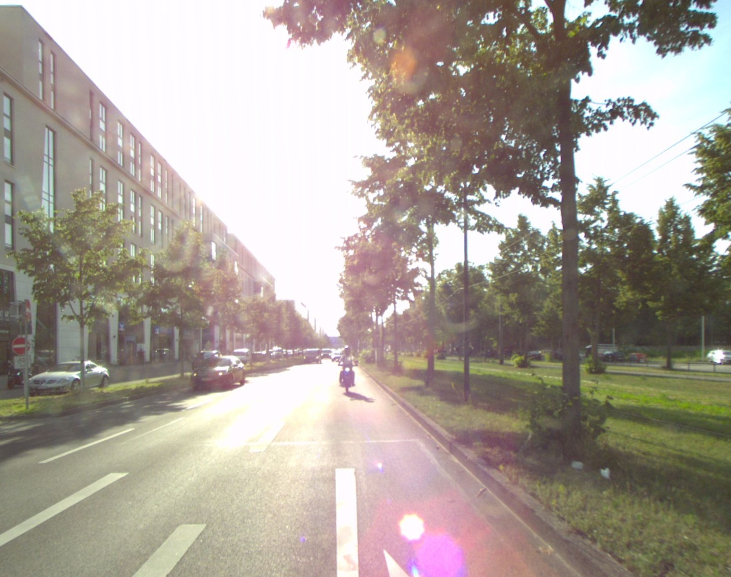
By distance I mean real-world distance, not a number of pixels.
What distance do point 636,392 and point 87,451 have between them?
16544mm

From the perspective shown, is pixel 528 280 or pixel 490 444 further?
pixel 528 280

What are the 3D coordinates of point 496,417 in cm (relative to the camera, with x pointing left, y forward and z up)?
(-278, 993, -282)

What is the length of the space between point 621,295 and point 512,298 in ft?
40.0

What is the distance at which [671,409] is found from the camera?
11688 mm

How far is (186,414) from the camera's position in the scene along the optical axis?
12302mm

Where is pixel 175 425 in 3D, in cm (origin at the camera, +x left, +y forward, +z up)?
(450, 1037, -324)

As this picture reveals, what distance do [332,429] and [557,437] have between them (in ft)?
16.3

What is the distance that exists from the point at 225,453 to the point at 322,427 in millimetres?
2735

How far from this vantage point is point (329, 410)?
493 inches

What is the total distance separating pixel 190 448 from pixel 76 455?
1.92 metres

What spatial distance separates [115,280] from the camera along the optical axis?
14915 mm

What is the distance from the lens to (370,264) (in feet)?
54.4

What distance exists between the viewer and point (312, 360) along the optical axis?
2288 inches

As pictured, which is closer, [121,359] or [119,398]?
[119,398]

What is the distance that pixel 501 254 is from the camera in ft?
118

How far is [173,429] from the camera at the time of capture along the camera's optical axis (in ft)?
32.5

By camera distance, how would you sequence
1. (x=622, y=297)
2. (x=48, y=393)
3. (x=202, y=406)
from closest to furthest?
(x=202, y=406), (x=48, y=393), (x=622, y=297)

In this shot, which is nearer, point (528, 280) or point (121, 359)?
point (528, 280)

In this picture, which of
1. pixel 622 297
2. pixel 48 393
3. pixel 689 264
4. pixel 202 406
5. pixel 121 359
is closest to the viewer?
pixel 202 406

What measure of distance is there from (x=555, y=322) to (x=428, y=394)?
4519 cm

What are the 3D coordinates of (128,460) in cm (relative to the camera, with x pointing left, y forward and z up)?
(383, 696, -277)

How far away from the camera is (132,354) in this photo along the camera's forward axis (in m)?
46.6
